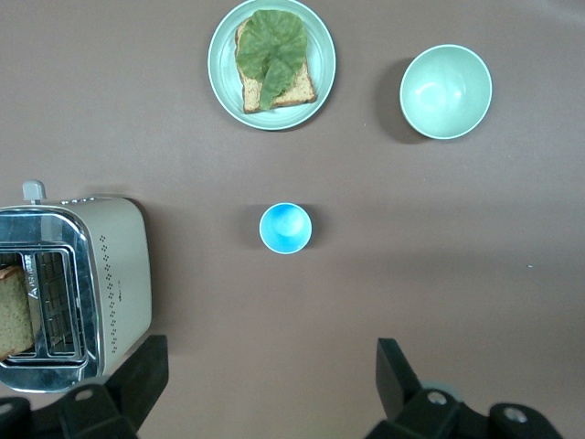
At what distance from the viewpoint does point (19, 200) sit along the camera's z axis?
61.0 centimetres

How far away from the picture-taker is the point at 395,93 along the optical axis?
0.57 metres

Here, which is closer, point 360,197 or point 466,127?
point 466,127

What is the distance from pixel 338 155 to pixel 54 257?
0.44 metres

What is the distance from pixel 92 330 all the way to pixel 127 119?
33.9 centimetres

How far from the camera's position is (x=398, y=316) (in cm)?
63.0

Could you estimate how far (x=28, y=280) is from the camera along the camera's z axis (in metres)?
0.45

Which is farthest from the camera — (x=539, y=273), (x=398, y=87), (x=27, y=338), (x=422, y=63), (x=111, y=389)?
(x=539, y=273)

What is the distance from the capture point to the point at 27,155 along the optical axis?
599 mm

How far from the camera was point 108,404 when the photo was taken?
10.0cm

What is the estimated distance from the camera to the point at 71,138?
0.59 meters

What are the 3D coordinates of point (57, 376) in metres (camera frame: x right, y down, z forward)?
(-0.317, 0.203, 0.466)

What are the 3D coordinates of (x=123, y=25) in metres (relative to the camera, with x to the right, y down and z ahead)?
(-0.276, -0.319, 0.565)

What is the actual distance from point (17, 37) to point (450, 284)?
0.83 m

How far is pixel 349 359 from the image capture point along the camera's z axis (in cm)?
64.4

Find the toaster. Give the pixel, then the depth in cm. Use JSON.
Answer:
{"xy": [73, 294], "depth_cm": 45.4}

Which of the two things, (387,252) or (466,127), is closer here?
(466,127)

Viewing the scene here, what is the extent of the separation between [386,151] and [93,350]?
52.2 centimetres
